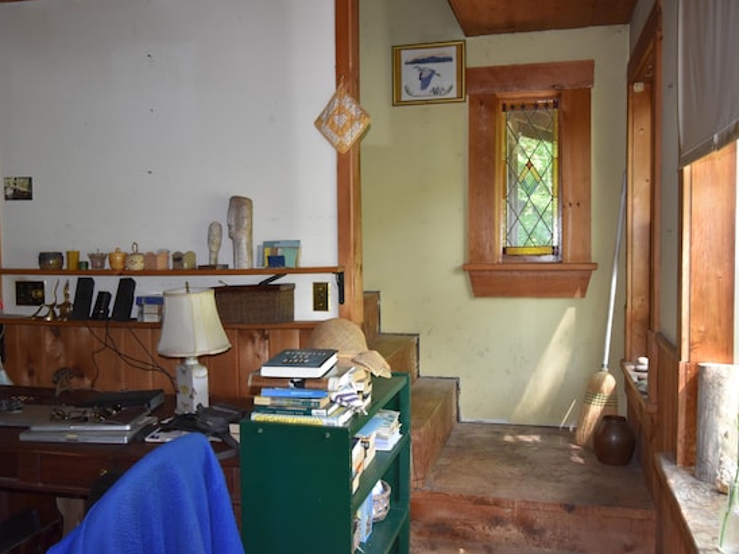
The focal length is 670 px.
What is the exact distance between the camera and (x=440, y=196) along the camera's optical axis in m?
4.06

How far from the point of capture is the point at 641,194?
11.8ft

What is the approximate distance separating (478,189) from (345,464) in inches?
102

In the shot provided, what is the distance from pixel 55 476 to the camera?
2.08 meters

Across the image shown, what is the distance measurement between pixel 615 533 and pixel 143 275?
2.28m

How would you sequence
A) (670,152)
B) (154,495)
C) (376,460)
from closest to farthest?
(154,495) → (376,460) → (670,152)

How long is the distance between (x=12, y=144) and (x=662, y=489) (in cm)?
310

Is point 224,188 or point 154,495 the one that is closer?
point 154,495

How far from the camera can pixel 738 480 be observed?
175 cm

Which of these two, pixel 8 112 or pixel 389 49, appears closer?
pixel 8 112

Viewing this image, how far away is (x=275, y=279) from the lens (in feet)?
8.79

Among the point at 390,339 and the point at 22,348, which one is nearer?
the point at 22,348

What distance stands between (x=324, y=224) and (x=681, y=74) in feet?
4.51

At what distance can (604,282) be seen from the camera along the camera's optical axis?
3.84m

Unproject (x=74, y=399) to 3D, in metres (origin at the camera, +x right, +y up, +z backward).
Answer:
(-1.15, -0.48, -2.59)

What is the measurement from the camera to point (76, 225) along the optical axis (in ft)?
9.53

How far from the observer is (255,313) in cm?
263

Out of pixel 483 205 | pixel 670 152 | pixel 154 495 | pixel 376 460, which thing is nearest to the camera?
pixel 154 495

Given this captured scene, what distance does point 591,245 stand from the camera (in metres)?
3.84

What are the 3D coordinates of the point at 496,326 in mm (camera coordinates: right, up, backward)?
(766, -300, -4004)

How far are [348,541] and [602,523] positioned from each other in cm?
164

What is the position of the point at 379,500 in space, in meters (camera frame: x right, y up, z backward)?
(0.03, -0.73, -2.17)

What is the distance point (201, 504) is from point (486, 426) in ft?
9.54
